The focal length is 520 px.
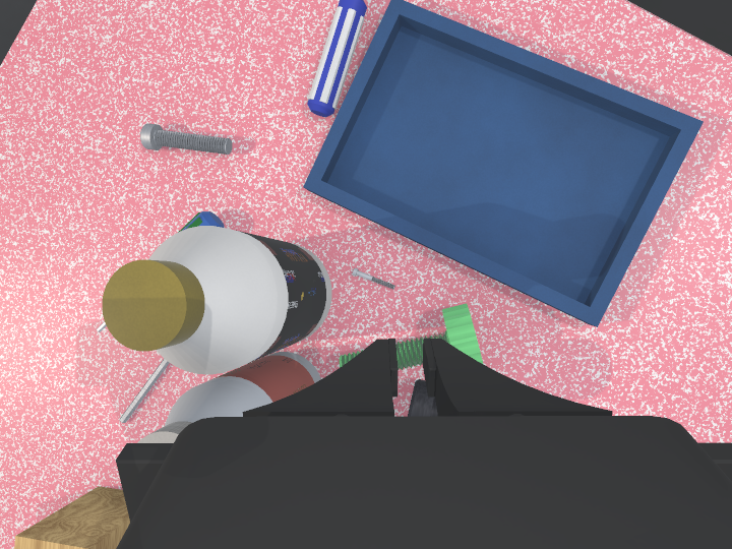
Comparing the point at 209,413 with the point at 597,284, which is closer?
the point at 209,413

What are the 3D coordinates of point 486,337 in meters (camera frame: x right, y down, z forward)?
(0.068, 0.035, 0.292)

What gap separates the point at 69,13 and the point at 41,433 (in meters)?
0.274

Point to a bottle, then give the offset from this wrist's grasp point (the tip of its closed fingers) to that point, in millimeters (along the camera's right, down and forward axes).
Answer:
(218,299), offset (-67, -15, 26)

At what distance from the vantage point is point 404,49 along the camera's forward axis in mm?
298

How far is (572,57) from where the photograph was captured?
0.287 metres

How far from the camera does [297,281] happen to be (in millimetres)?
238

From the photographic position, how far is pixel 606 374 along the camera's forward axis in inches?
11.12

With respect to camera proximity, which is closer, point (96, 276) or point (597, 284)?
point (597, 284)

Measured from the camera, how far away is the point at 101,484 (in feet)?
1.078

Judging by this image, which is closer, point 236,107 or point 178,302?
point 178,302

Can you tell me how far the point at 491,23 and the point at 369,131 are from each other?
0.301ft

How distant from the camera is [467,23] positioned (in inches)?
11.64

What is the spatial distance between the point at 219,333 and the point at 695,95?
27.4 centimetres

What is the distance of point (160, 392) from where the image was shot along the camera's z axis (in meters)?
0.323

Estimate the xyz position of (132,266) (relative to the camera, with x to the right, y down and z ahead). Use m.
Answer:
(-0.077, -0.002, 0.169)

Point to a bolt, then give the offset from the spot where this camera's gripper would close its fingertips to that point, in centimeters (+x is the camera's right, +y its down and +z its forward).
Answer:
(454, 336), offset (3.1, 0.7, 9.9)

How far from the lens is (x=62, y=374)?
33.3 centimetres

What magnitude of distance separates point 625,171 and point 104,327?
31.8 cm

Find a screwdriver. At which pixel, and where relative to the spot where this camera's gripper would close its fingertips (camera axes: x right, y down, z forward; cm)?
[337, 57], offset (-3.0, -14.6, 12.9)

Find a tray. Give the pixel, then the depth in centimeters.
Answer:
(501, 159), 28.9 centimeters
